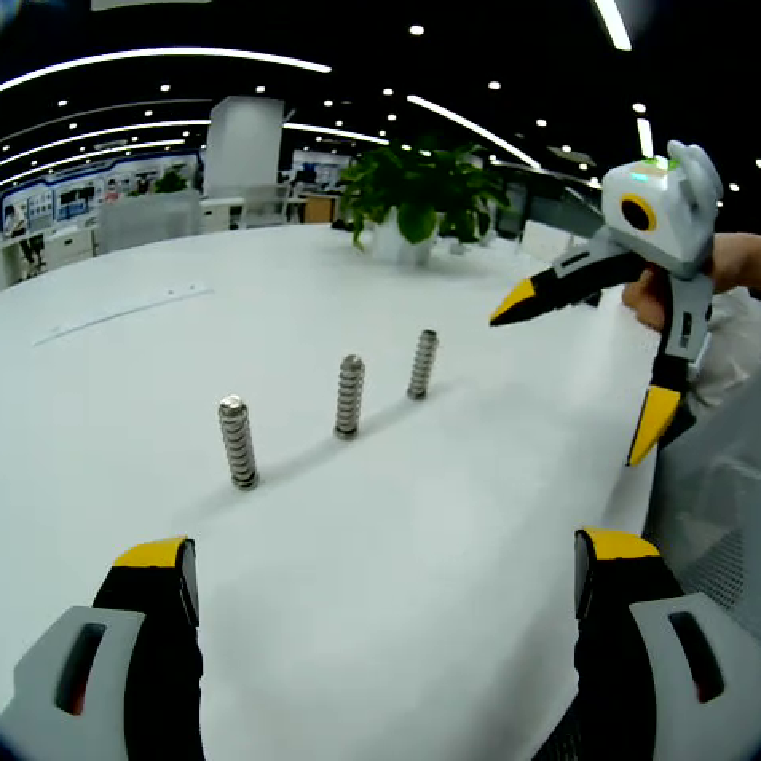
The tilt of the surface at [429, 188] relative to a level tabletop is 75°.
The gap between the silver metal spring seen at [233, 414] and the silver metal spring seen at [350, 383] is 0.066 metres.
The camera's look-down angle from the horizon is 32°.
